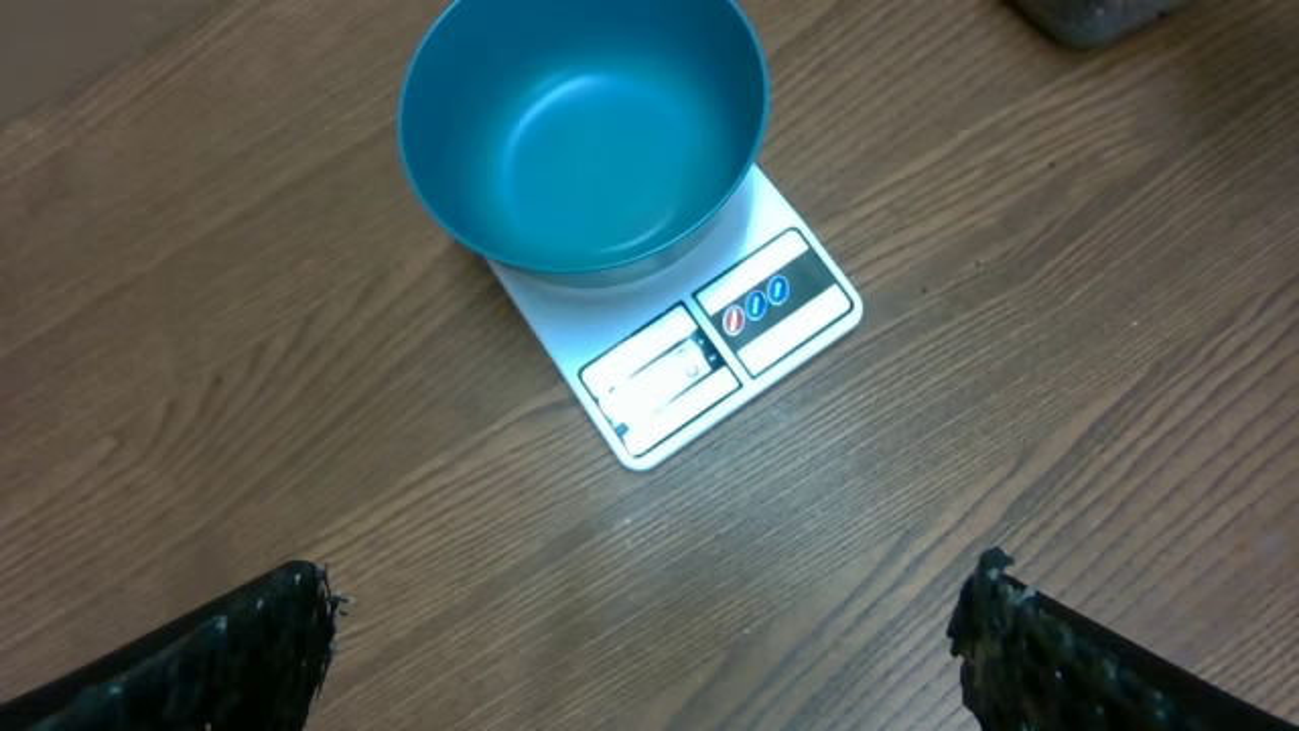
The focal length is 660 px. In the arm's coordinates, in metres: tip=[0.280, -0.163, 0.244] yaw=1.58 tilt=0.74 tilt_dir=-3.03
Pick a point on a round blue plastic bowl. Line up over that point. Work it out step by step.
Round blue plastic bowl: pixel (579, 133)
Spot straight below the gripper: (691, 571)
Error right in the picture ≈ -0.060 m
Error up in the picture ≈ 0.229 m
Picture right, in the arm's axes = (cos(yaw), sin(yaw)) = (cos(1.58), sin(1.58)) = (-0.009, 1.000)
Picture up, in the arm's axes = (-sin(yaw), cos(yaw)) = (-1.000, -0.009)
Move = error right × picture right + error up × picture up = -0.060 × (-0.009, 1.000) + 0.229 × (-1.000, -0.009) = (-0.228, -0.062) m
New position = tip + move = (0.280, -0.163) + (-0.228, -0.062) = (0.052, -0.225) m
Length of the move = √((-0.228)² + (-0.062)²) = 0.236 m
Already lined up (within 0.02 m)? 0.236 ≥ 0.02, so no
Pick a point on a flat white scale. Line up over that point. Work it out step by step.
Flat white scale: pixel (709, 334)
Spot straight below the gripper: (691, 571)
Error right in the picture ≈ 0.010 m
Error up in the picture ≈ 0.121 m
Picture right, in the arm's axes = (cos(yaw), sin(yaw)) = (cos(1.58), sin(1.58)) = (-0.009, 1.000)
Picture up, in the arm's axes = (-sin(yaw), cos(yaw)) = (-1.000, -0.009)
Move = error right × picture right + error up × picture up = 0.010 × (-0.009, 1.000) + 0.121 × (-1.000, -0.009) = (-0.121, 0.009) m
New position = tip + move = (0.280, -0.163) + (-0.121, 0.009) = (0.159, -0.154) m
Length of the move = √((-0.121)² + 0.009²) = 0.121 m
Already lined up (within 0.02 m)? 0.121 ≥ 0.02, so no
